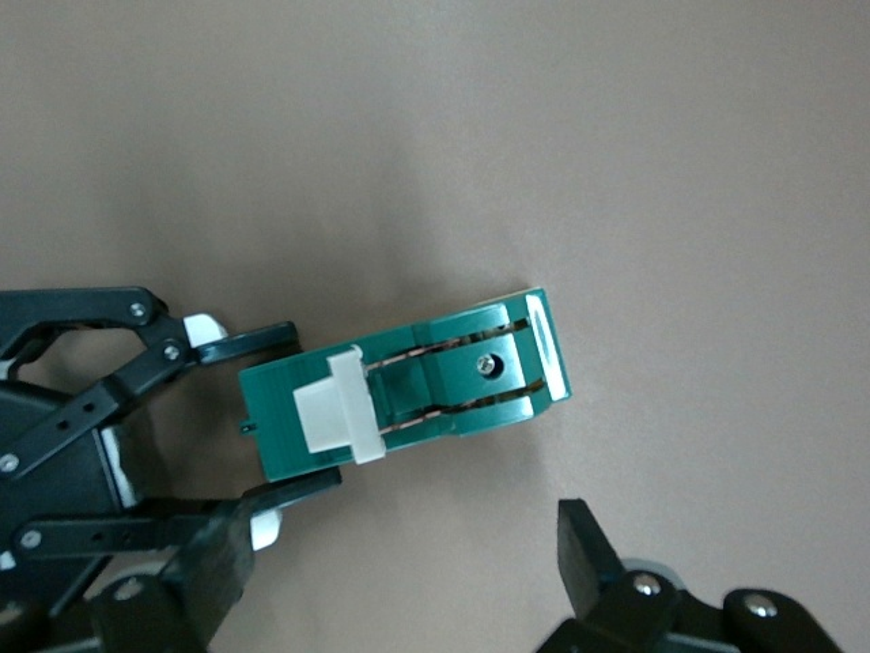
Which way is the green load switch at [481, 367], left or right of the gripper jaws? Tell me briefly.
Right, judging by the image.

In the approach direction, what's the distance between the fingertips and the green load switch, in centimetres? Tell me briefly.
2.7 cm more.

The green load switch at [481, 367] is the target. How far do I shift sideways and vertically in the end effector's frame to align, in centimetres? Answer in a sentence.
The gripper should go 2.6 cm right and 4.3 cm up.

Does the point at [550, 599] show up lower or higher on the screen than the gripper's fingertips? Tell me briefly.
The point at [550, 599] is lower in the image.

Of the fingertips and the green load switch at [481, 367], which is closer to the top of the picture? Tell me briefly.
The green load switch at [481, 367] is nearer the top of the picture than the fingertips.

